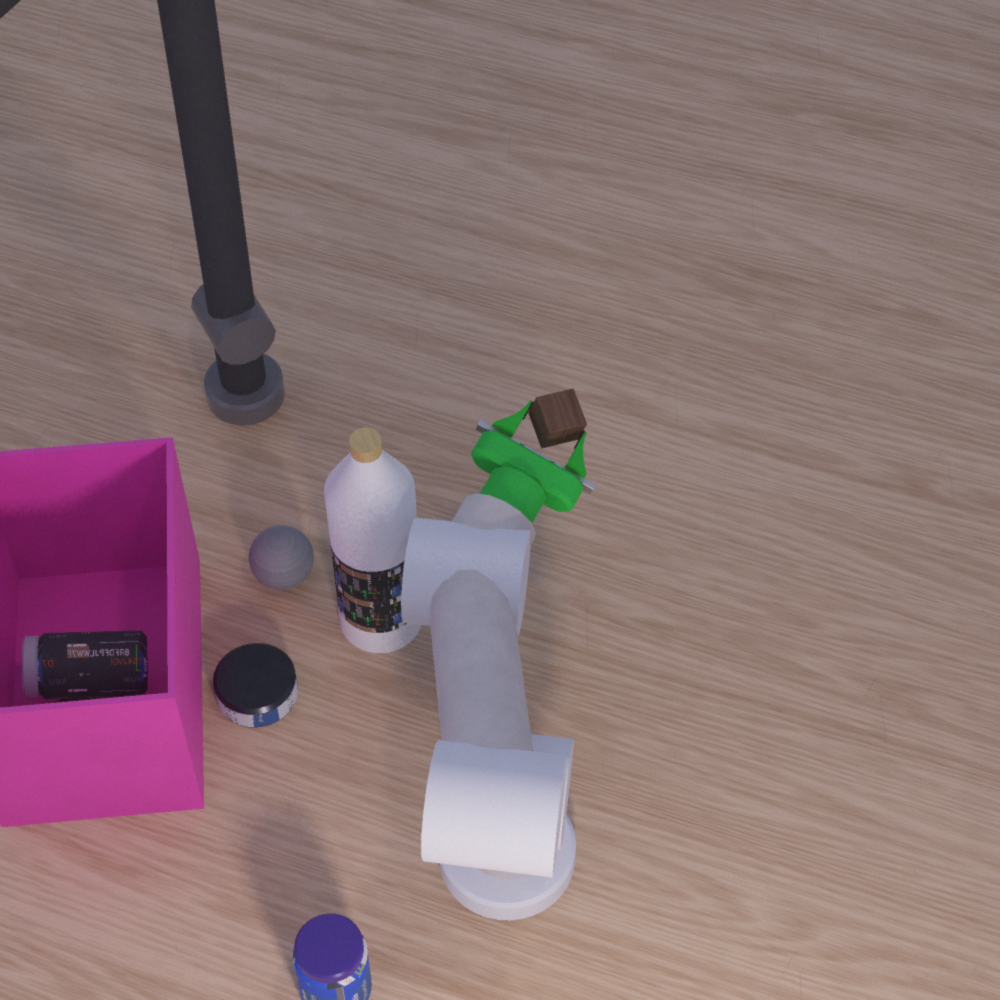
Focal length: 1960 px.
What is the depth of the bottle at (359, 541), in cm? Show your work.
Real size ≈ 7.8 cm
Endpoints: (330, 544), (408, 537)
Size in the image = √((408 − 330)² + (544 − 537)²) = 78 px
Depth = focal length × real size / size in the image = 1960 × 7.8 / 78 = 196.0 cm
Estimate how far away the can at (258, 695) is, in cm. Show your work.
Real size ≈ 8.9 cm
Endpoints: (245, 644), (266, 725)
Size in the image = √((266 − 245)² + (725 − 644)²) = 84 px
Depth = focal length × real size / size in the image = 1960 × 8.9 / 84 = 207.7 cm
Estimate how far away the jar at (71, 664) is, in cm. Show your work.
Real size ≈ 12.3 cm
Endpoints: (22, 666), (147, 663)
Size in the image = √((147 − 22)² + (666 − 663)²) = 125 px
Depth = focal length × real size / size in the image = 1960 × 12.3 / 125 = 192.9 cm
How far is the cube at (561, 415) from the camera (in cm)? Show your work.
Real size ≈ 5.1 cm
Endpoints: (533, 426), (581, 409)
Size in the image = √((581 − 533)² + (426 − 409)²) = 51 px
Depth = focal length × real size / size in the image = 1960 × 5.1 / 51 = 196.0 cm
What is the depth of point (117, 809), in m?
1.935
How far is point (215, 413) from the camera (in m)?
2.234
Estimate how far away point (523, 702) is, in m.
1.717
